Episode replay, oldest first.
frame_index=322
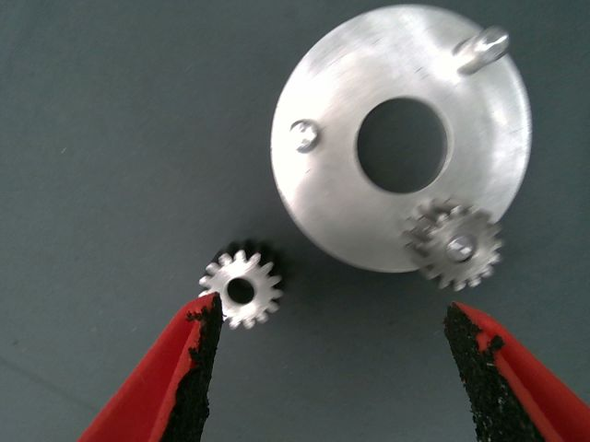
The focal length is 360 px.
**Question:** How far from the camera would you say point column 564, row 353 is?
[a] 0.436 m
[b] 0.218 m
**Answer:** b

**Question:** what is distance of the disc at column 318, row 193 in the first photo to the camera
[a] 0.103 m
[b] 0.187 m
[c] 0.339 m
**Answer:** b

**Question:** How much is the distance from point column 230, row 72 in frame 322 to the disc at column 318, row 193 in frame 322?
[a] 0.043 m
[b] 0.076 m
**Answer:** b

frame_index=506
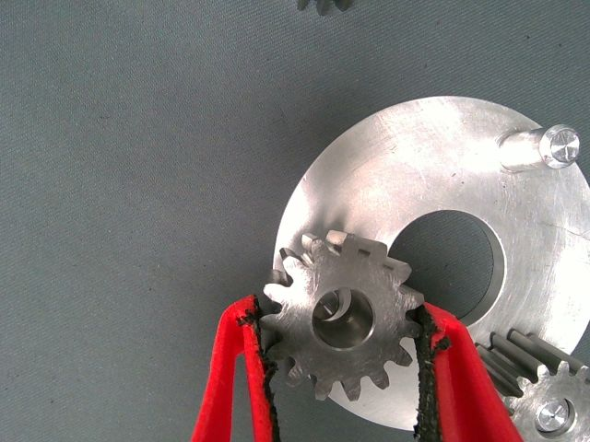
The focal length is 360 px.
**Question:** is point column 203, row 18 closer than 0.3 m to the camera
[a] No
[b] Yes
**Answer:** b

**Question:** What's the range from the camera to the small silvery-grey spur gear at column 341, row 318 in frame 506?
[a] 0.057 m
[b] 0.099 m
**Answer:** b

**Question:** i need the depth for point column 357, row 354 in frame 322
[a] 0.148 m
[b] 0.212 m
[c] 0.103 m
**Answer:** b

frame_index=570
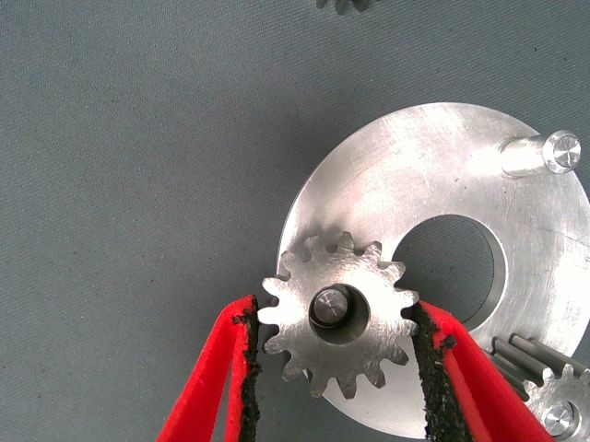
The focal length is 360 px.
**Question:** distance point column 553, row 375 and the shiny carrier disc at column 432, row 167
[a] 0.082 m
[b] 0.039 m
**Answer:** a

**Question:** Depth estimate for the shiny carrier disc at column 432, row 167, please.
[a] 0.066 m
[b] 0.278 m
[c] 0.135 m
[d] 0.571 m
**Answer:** c

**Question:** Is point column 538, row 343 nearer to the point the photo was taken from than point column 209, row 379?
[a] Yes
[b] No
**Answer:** b

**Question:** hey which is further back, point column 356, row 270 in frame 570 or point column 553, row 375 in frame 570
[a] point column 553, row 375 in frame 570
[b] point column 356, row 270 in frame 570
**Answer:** a

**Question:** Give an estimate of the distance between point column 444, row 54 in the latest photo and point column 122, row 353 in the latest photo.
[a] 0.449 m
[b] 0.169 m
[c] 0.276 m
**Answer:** b

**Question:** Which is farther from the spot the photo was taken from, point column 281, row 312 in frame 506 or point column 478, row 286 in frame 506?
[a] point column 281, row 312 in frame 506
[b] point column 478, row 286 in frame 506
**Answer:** b

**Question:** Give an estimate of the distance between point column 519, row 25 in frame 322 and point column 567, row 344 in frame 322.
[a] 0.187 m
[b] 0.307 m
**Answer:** a

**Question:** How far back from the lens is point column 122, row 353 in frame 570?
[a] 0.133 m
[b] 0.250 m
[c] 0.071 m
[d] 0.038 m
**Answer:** a

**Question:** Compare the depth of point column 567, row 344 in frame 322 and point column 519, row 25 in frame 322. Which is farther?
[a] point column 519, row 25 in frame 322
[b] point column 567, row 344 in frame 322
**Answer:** b

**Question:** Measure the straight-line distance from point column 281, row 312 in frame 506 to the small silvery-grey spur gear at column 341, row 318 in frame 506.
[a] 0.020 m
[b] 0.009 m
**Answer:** a

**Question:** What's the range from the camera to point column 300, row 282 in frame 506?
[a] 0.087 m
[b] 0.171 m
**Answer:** a

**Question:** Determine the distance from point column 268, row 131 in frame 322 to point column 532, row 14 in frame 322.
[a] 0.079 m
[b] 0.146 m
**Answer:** b

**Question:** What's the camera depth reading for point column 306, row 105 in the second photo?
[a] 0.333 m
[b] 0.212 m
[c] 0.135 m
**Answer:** c

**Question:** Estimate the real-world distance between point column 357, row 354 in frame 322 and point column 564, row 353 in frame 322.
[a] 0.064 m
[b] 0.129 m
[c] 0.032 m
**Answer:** b

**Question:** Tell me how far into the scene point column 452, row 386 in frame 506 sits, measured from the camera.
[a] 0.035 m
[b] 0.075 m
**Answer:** b

